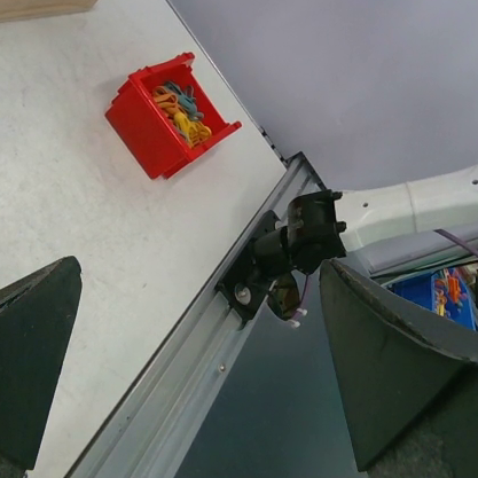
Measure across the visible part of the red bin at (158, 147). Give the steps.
True size ≈ 11.7 cm
Edge pixels: (139, 70), (198, 156)
Size in pixels = √((198 − 139)² + (156 − 70)²) = 104 px
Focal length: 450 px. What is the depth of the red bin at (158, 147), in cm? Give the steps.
Depth = focal length × true size ÷ size in pixels = 450 × 11.7 ÷ 104 = 50.6 cm
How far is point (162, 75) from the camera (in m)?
0.56
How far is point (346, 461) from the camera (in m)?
0.62
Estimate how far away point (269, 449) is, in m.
0.53
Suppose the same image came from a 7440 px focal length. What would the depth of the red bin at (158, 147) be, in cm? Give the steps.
Depth = focal length × true size ÷ size in pixels = 7440 × 11.7 ÷ 104 = 837.0 cm
